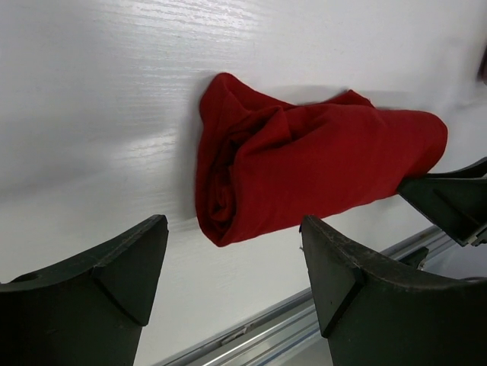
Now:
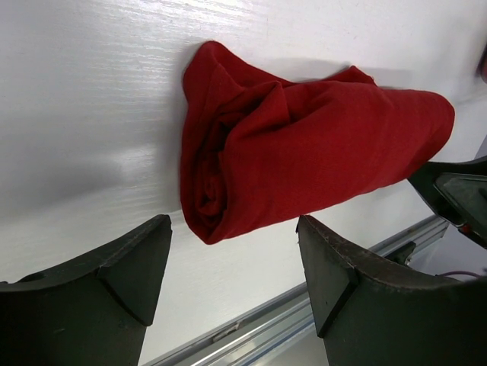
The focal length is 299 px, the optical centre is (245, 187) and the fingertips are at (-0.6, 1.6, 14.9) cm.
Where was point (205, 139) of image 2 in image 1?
[216, 154]
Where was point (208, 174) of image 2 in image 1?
[220, 185]
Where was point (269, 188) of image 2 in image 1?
[273, 198]
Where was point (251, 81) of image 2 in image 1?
[257, 105]
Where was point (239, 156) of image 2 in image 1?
[246, 170]
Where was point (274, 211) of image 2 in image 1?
[278, 218]
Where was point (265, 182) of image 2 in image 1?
[269, 192]
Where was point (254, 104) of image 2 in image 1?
[259, 125]
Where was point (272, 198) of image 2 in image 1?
[276, 207]
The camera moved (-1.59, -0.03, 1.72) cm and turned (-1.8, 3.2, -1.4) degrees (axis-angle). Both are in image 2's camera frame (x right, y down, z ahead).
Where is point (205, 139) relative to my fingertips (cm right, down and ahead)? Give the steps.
Same point in image 1: (216, 154)
Lens distortion: small
With the camera's turn undone = (216, 154) rotated by (1.8, -3.2, 1.4) degrees = (200, 143)
Disparity in x = 200 - 205 = -5 px, too small to triangulate
Depth by eye ~ 17.2 cm
Right of the camera = (x - centre x) * depth / focal length = (205 - 245) * 17.2 / 299 = -2.3 cm
Down from the camera = (y - centre y) * depth / focal length = (139 - 187) * 17.2 / 299 = -2.8 cm
From the fingertips = (right, down, depth) - fingertips = (-2.3, -2.8, 17.2) - (-0.6, 1.6, 14.9) = (-1.7, -4.4, 2.3) cm
Is that point where the fingertips would close? no
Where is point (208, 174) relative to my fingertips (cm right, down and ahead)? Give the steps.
Same point in image 1: (220, 185)
Lens distortion: small
With the camera's turn undone = (220, 185) rotated by (1.8, -3.2, 1.4) degrees = (203, 175)
Disparity in x = 203 - 208 = -5 px, too small to triangulate
Depth by eye ~ 17.1 cm
Right of the camera = (x - centre x) * depth / focal length = (208 - 245) * 17.1 / 299 = -2.1 cm
Down from the camera = (y - centre y) * depth / focal length = (174 - 187) * 17.1 / 299 = -0.7 cm
From the fingertips = (right, down, depth) - fingertips = (-2.1, -0.7, 17.1) - (-0.6, 1.6, 14.9) = (-1.5, -2.3, 2.2) cm
Is that point where the fingertips would close? no
